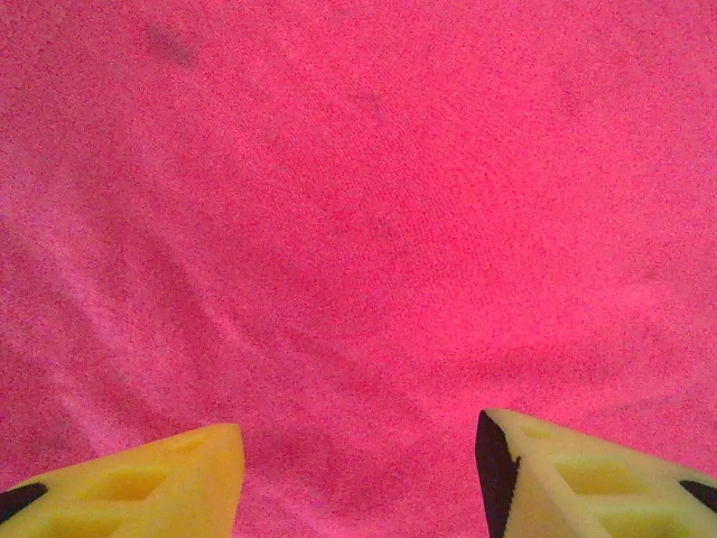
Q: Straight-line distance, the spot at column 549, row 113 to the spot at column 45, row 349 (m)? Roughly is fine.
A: The spot at column 549, row 113 and the spot at column 45, row 349 are 0.17 metres apart.
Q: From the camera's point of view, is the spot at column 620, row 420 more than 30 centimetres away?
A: No
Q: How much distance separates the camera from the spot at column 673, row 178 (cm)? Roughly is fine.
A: The spot at column 673, row 178 has a depth from the camera of 17 centimetres.
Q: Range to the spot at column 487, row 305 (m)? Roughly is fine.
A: Relative to the camera, the spot at column 487, row 305 sits at a depth of 0.15 metres.
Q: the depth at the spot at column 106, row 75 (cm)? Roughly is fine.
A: Measured from the camera, the spot at column 106, row 75 is 11 centimetres away.
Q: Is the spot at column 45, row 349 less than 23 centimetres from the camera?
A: Yes
